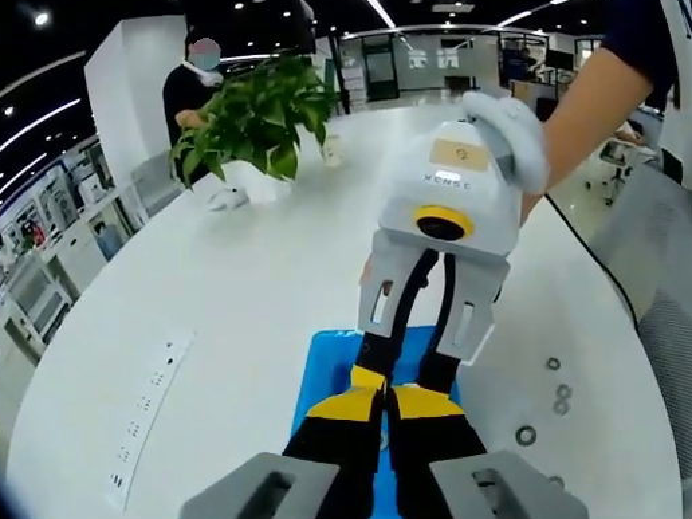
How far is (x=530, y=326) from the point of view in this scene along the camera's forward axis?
0.25 meters

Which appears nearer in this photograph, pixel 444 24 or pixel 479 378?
pixel 479 378

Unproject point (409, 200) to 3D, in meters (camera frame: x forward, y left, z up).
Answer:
(0.120, -0.028, 0.026)

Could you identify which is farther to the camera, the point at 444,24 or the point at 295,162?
the point at 444,24

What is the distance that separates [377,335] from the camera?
164 mm

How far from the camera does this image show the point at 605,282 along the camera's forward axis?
10.09 inches

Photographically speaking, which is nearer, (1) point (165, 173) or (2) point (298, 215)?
(2) point (298, 215)

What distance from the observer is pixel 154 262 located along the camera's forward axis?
574 millimetres

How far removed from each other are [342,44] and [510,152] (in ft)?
22.26

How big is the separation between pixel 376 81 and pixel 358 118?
16.760 feet

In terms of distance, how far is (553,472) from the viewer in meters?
0.13

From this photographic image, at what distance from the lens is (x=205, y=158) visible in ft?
1.78

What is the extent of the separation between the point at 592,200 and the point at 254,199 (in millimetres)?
2468

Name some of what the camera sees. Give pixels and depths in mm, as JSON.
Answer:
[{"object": "potted plant", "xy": [259, 118], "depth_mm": 476}]

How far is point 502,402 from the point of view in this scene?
0.20m

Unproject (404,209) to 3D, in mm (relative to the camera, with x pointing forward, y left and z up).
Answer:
(129, -27, 23)

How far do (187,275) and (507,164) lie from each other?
53.9 centimetres

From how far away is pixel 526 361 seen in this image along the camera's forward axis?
0.22m
